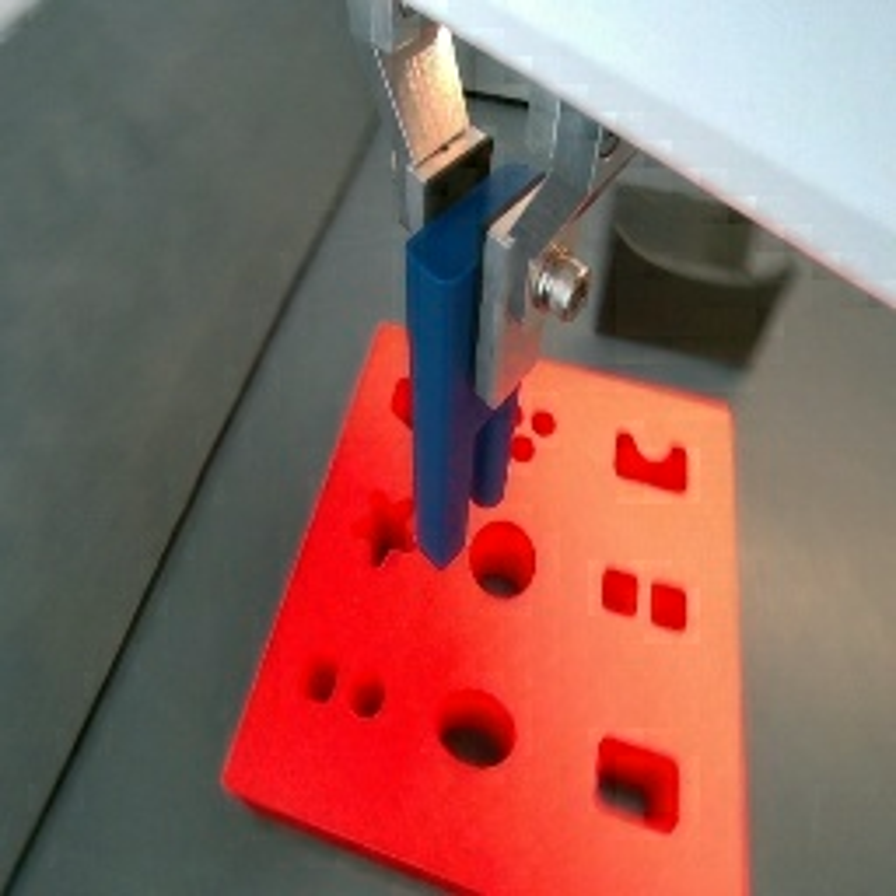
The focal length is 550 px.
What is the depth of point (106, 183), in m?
0.35
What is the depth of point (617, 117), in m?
0.07
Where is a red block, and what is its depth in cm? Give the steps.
Position in the image: (502, 719)
Endpoints: (292, 580), (740, 680)
Apparent size = √((740 − 292)² + (680 − 580)²) = 459 px
True size ≈ 22.7 cm
Depth = focal length × true size / apparent size = 550 × 22.7 / 459 = 27.2 cm
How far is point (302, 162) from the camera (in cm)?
48.0
